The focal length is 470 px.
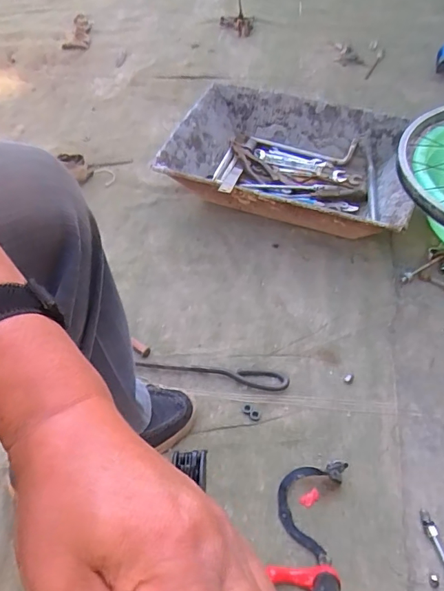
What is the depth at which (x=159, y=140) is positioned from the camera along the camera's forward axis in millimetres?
1108

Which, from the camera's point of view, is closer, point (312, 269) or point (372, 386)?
point (372, 386)

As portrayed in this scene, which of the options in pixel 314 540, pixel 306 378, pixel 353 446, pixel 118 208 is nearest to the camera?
pixel 314 540

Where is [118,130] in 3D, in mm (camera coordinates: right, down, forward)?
(-252, -404, 1144)

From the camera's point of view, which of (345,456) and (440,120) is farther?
(440,120)

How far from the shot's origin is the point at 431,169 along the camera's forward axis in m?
0.765

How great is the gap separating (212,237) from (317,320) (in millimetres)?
271

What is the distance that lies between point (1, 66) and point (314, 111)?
0.992 metres

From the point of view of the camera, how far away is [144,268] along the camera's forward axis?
2.952ft

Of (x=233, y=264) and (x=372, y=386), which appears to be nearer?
(x=372, y=386)

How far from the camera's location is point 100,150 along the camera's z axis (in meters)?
1.150

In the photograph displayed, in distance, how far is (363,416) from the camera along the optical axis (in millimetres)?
693

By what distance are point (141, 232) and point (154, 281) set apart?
13.9 centimetres

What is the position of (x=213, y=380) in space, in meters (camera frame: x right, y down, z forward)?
(-0.014, 0.136, 0.750)

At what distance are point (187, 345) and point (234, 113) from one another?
1.870 feet

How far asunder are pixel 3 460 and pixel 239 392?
360 mm

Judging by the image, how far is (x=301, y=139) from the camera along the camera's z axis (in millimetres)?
983

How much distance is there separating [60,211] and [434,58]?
1.064m

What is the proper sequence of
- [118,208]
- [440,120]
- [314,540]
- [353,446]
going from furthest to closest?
[118,208] → [440,120] → [353,446] → [314,540]

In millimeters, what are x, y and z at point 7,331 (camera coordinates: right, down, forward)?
(-103, 18, 226)

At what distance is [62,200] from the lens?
0.352 metres

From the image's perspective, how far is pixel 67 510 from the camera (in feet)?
0.601

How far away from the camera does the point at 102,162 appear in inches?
44.52
